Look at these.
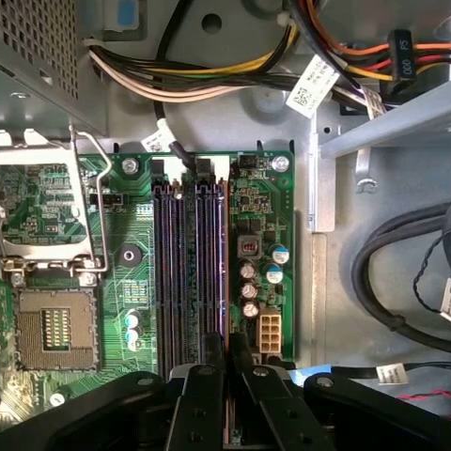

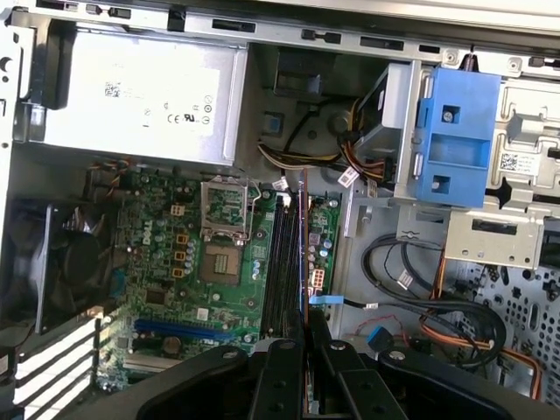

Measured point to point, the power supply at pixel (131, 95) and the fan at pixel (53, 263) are 130 mm apart.
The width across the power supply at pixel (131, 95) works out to 75 mm.
